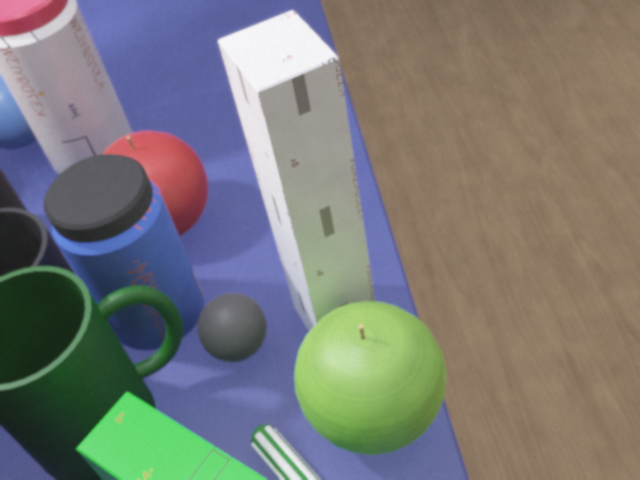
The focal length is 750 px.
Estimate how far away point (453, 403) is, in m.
1.341
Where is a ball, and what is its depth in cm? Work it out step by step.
Position in the image: (232, 327)
Edges: (198, 327), (266, 327)
Apparent span = 266 - 198 = 68 px
Real span ≈ 4.1 cm
Distance = focal length × real span / apparent span = 750 × 4.1 / 68 = 45.2 cm
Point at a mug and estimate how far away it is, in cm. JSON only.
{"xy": [80, 374], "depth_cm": 37.3}
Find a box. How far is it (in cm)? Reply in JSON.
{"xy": [302, 160], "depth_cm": 34.7}
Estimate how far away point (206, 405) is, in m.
0.456
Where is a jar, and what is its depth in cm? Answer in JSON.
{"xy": [123, 243], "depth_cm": 41.1}
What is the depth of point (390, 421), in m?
0.372
